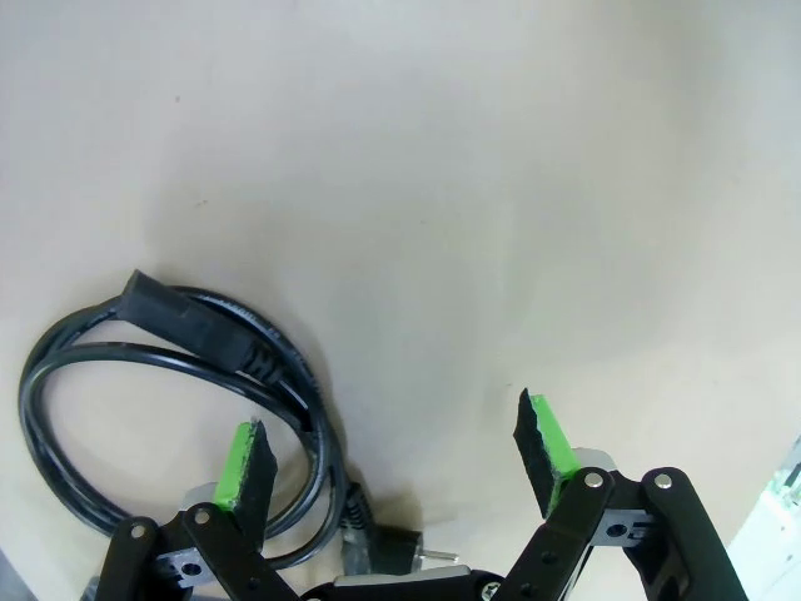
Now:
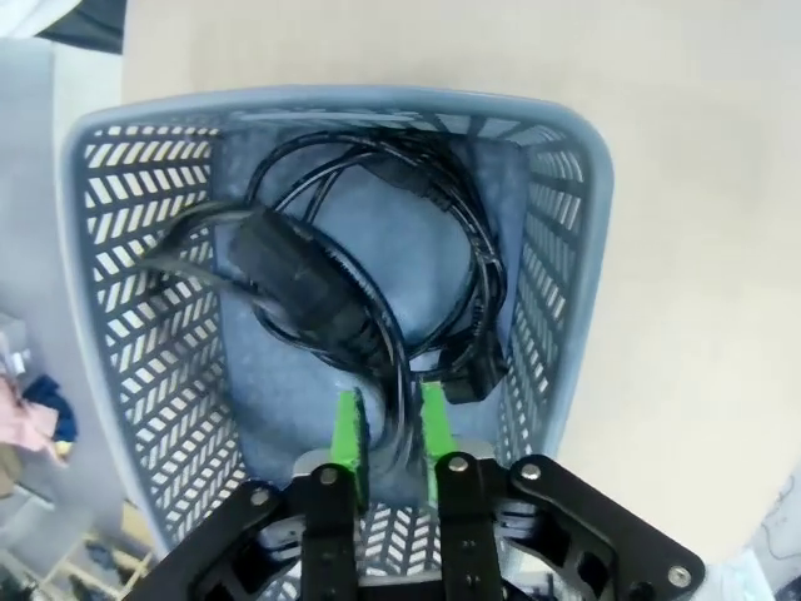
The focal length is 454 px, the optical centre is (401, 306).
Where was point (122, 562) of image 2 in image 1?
out of view
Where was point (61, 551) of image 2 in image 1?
out of view
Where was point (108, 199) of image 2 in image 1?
out of view
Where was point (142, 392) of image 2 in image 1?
out of view
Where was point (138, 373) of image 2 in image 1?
out of view
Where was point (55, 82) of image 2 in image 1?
out of view
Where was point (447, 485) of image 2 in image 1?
on the gripper
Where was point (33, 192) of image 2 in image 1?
out of view
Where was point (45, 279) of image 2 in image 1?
out of view
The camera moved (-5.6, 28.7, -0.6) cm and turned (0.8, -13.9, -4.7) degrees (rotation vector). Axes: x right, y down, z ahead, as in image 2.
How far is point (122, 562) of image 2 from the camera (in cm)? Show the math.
Same point in image 1: out of view, so can't triangulate
Depth by eye ~ 192.1 cm
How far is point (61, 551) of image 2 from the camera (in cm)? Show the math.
Same point in image 1: out of view, so can't triangulate
Depth by eye ~ 236.1 cm
